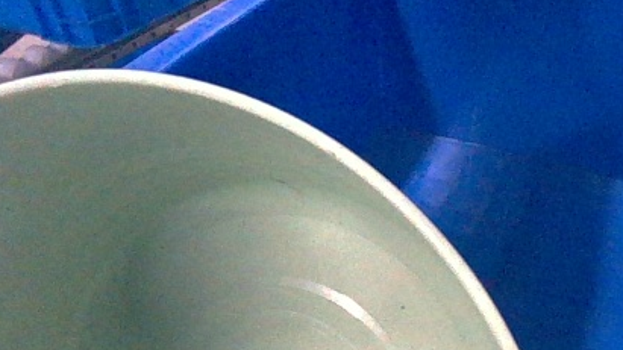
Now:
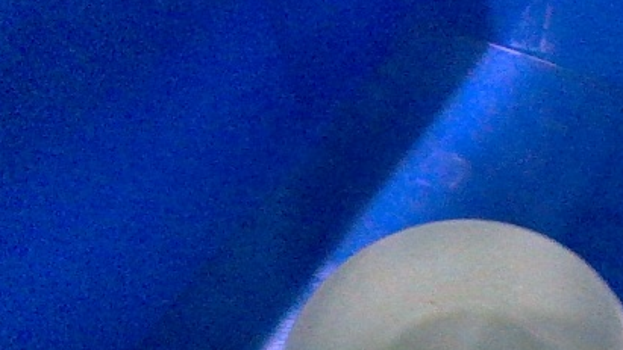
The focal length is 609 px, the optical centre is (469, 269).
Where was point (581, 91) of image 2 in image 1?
[504, 161]
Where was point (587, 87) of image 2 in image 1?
[508, 158]
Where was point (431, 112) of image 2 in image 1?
[403, 180]
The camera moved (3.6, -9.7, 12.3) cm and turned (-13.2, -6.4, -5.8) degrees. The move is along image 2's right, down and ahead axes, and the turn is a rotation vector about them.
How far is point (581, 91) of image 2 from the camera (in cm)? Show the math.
In image 1: (504, 161)
Lens distortion: small
Without the rotation = (504, 161) rotated by (13.2, 6.4, 5.8) degrees = (597, 13)
Shift in y = 13 - 91 = -78 px
Pixels from centre = 13 - 269 = -256 px
Depth = (focal length * move down - pixels from centre * move ahead) / shift = (609 * (-9.7) - (-256) * 12.3) / (-78) = (-5907.3 - (-3148.8)) / (-78) = -2758.5 / (-78) = 35.4 cm
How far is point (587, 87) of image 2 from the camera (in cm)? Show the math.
In image 1: (508, 158)
Lens distortion: small
Without the rotation = (508, 158) rotated by (13.2, 6.4, 5.8) degrees = (602, 10)
Shift in y = 10 - 87 = -77 px
Pixels from centre = 10 - 269 = -259 px
Depth = (focal length * move down - pixels from centre * move ahead) / shift = (609 * (-9.7) - (-259) * 12.3) / (-77) = (-5907.3 - (-3185.7)) / (-77) = -2721.6 / (-77) = 35.3 cm
